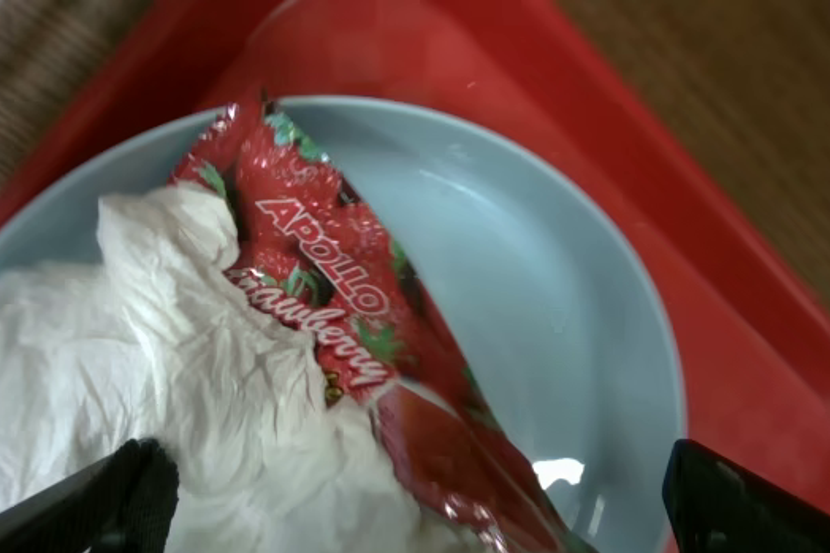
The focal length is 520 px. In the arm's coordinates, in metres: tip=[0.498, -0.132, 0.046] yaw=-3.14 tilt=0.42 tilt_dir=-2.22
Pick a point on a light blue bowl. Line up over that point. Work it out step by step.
Light blue bowl: at (523, 259)
Spot straight below the gripper: (393, 427)
Gap right in the image ≈ 0.043 m
Gap up in the image ≈ 0.035 m
Image right, in the arm's axes = (cos(yaw), sin(yaw)) = (cos(-3.14), sin(-3.14)) = (-1.000, -0.002)
Image up, in the arm's axes = (-sin(yaw), cos(yaw)) = (0.002, -1.000)
Move = gap right × image right + gap up × image up = 0.043 × (-1.000, -0.002) + 0.035 × (0.002, -1.000) = (-0.043, -0.035) m
Target = tip + move = (0.498, -0.132) + (-0.043, -0.035) = (0.455, -0.167) m
Length of the move = √((-0.043)² + (-0.035)²) = 0.055 m
Already lined up (within 0.02 m)? 0.055 ≥ 0.02, so no
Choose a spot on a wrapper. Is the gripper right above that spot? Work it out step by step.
Wrapper: at (322, 271)
Spot straight below the gripper: (393, 427)
Gap right in the image ≈ -0.015 m
Gap up in the image ≈ 0.035 m
Image right, in the arm's axes = (cos(yaw), sin(yaw)) = (cos(-3.14), sin(-3.14)) = (-1.000, -0.002)
Image up, in the arm's axes = (-sin(yaw), cos(yaw)) = (0.002, -1.000)
Move = gap right × image right + gap up × image up = -0.015 × (-1.000, -0.002) + 0.035 × (0.002, -1.000) = (0.015, -0.035) m
Target = tip + move = (0.498, -0.132) + (0.015, -0.035) = (0.513, -0.167) m
Length of the move = √(0.015² + (-0.035)²) = 0.038 m
Lined up (within 0.02 m)? 0.038 ≥ 0.02, so no
